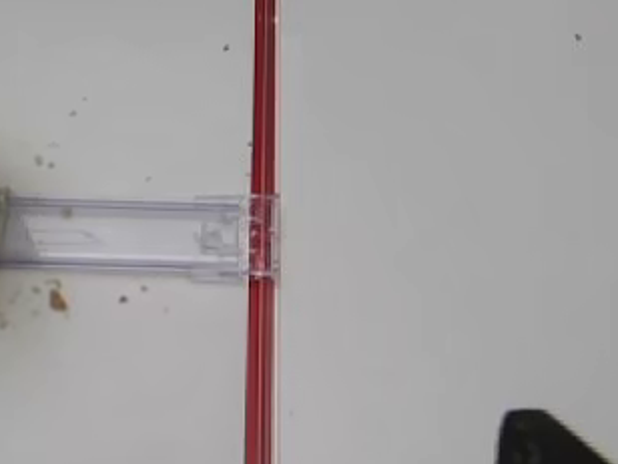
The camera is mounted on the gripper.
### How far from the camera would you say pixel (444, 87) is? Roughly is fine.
~47 centimetres

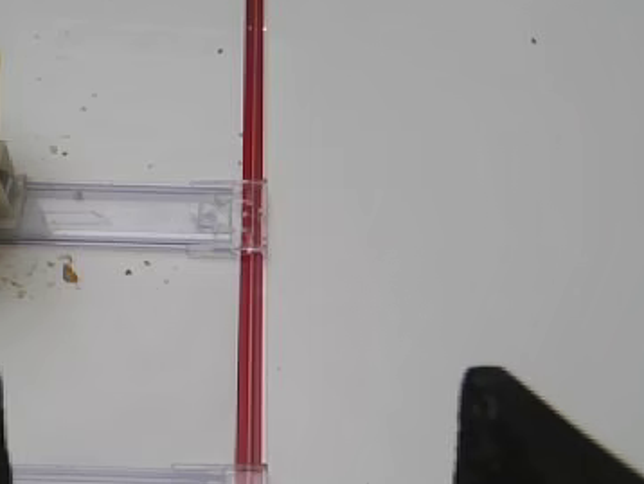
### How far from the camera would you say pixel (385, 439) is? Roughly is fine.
~36 centimetres

